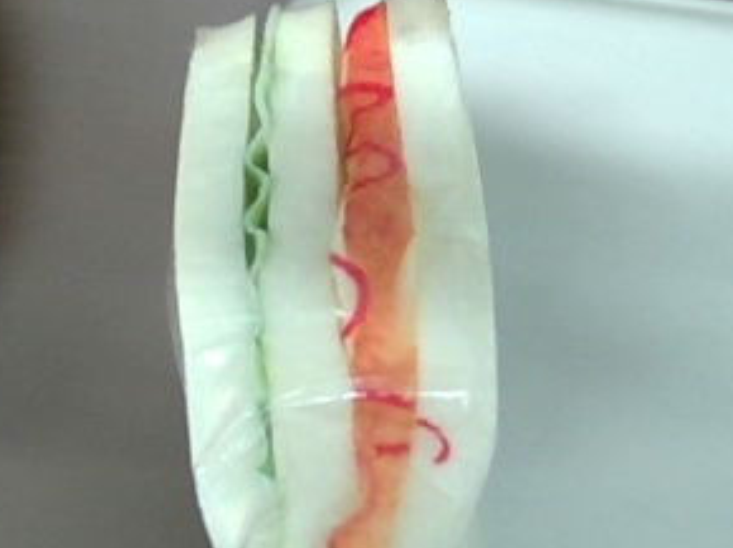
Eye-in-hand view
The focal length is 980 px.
**Which is further off, the spot at column 350, row 375 or the spot at column 218, row 39?**
the spot at column 218, row 39

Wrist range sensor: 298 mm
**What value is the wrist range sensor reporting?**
The wrist range sensor is reporting 298 mm.

**How far apart are the spot at column 357, row 347 and the sandwich near column 332, row 392 in real space, point to point?**
0.3 inches

**Let me know the depth of the spot at column 532, row 291.**
12.8 inches

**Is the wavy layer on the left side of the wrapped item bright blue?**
No, the wavy layer on the left is pale green.

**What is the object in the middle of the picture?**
It looks like a sandwich in clear plastic wrap, seen from its edge.

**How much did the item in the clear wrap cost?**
Can't tell from the photo.

